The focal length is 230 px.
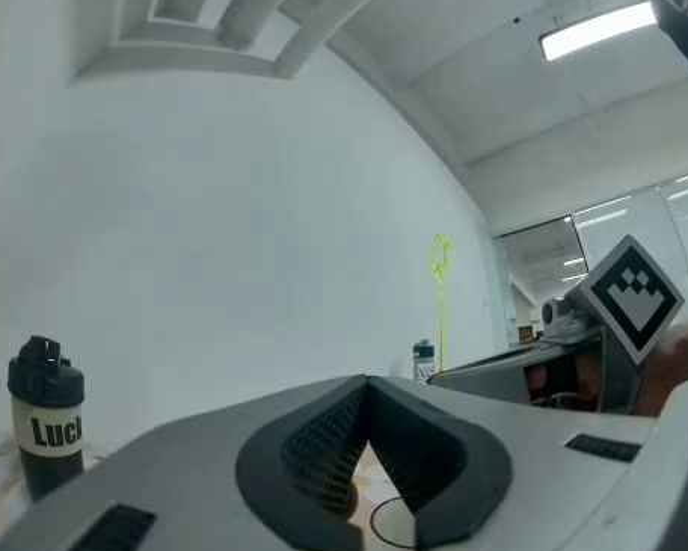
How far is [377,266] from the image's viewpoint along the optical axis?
800mm

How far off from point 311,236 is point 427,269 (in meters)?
0.66

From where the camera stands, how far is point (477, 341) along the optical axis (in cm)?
132.8

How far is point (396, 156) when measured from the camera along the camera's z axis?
3.569 ft

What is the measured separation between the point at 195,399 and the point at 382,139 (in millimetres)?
1236

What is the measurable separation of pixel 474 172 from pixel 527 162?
699 mm

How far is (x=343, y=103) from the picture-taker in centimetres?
87.5

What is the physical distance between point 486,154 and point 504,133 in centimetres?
38.3

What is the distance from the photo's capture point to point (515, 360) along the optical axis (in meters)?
0.12

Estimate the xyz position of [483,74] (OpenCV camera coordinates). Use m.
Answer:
(1.324, -1.975, 1.490)

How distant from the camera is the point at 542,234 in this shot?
93.77 inches

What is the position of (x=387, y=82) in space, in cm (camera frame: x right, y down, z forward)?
(33.5, -169.0, 157.1)

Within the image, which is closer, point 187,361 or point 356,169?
point 187,361

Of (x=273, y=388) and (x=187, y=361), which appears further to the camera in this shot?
(x=273, y=388)

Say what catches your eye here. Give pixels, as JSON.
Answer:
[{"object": "cup", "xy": [394, 536]}]

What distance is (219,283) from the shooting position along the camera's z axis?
45.5 centimetres

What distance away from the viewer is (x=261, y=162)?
565mm

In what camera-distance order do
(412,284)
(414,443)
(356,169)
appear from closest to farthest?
(414,443) → (356,169) → (412,284)
